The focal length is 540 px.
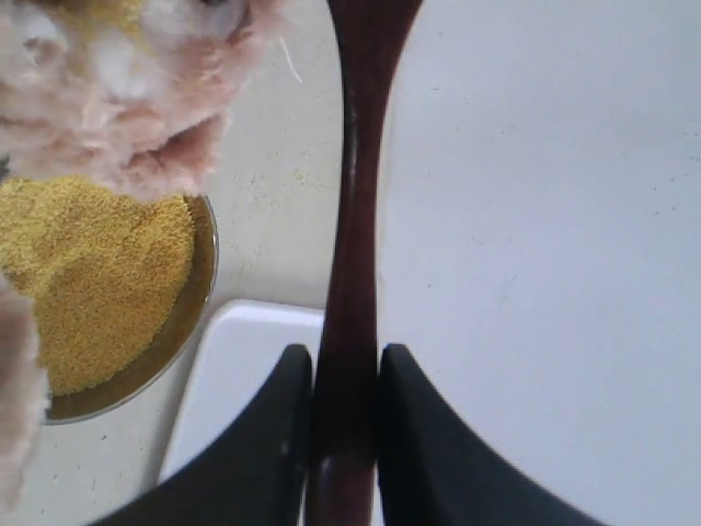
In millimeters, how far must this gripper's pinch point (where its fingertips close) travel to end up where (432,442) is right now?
43

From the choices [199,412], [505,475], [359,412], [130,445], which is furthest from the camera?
[199,412]

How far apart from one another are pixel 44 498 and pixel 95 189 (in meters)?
0.203

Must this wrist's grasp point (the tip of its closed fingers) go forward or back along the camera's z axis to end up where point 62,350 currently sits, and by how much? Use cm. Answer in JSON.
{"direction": "forward", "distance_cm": 15.5}

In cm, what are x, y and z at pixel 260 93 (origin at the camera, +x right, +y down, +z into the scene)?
(-6.7, -11.2, 41.2)

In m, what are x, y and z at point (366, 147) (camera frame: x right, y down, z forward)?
(0.004, -0.019, 0.108)

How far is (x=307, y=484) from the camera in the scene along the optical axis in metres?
0.099

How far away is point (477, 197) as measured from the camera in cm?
55.1

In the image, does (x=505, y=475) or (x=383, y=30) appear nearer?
(x=505, y=475)

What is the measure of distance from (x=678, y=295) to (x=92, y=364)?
17.70 inches

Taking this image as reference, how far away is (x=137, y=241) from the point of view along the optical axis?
0.298 meters

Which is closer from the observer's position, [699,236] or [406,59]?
[699,236]

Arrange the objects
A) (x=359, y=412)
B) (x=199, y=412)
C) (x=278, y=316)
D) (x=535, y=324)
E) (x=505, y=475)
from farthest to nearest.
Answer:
(x=535, y=324) → (x=278, y=316) → (x=199, y=412) → (x=359, y=412) → (x=505, y=475)

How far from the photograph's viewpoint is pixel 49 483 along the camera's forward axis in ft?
1.099

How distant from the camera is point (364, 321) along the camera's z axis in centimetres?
10.5

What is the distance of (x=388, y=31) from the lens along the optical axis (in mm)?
110

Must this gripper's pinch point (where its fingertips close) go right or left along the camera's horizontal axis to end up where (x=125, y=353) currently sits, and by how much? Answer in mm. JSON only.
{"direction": "left", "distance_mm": 124}

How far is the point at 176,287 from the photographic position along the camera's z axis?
323mm

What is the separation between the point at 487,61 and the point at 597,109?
4.41 inches

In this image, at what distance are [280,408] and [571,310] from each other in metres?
0.481

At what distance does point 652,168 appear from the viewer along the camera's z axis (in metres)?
0.456

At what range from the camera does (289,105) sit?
44.5 cm

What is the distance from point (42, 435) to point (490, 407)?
1.400ft

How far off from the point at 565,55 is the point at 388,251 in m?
0.271

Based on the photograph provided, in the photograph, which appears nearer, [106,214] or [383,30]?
[383,30]

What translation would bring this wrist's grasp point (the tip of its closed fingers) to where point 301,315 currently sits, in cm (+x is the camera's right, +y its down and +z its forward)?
(-4.4, 4.0, 39.4)

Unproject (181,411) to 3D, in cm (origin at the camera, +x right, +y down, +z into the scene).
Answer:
(-12.5, 12.8, 40.6)
